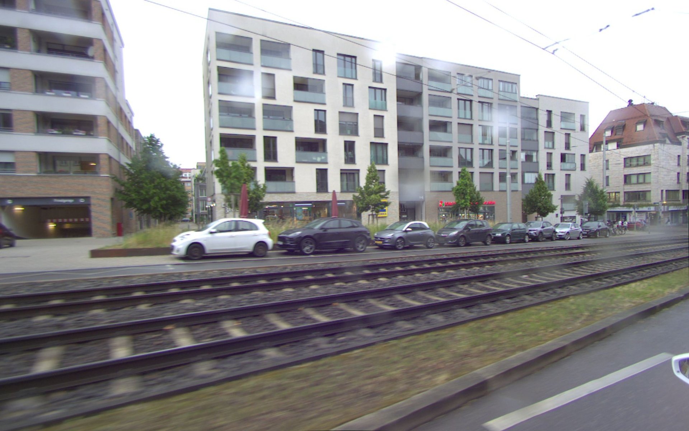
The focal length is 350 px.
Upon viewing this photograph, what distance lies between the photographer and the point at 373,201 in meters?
30.2

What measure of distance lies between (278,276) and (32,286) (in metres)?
5.05

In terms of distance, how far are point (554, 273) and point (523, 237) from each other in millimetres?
16897

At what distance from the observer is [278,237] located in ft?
51.4

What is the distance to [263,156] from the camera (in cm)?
3373

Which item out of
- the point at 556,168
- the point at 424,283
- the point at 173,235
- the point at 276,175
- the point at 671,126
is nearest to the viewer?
the point at 424,283

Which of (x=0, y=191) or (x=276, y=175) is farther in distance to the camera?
(x=276, y=175)

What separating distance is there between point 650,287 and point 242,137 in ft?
114

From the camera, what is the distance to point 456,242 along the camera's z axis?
20.9 meters

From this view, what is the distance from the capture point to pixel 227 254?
572 inches

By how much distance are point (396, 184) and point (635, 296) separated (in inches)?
1319

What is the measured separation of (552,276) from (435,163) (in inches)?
1316

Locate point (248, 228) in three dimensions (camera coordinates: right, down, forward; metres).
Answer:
(-4.20, 0.42, 15.05)

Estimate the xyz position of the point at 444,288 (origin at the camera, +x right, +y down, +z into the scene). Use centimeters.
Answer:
(217, 150, 790)

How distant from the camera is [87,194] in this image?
27877 mm

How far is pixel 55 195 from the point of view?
2701 centimetres

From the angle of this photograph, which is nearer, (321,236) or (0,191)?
(321,236)

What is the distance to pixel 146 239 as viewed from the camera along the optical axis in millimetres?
15041

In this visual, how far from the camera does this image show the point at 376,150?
39.1 m

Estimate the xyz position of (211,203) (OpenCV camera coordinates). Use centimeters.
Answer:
(-1350, -141, 3512)

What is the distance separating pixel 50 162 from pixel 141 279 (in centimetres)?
2823

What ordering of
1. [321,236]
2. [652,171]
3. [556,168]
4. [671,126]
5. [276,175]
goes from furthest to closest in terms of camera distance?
[671,126]
[652,171]
[556,168]
[276,175]
[321,236]

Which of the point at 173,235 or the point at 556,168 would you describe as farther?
the point at 556,168
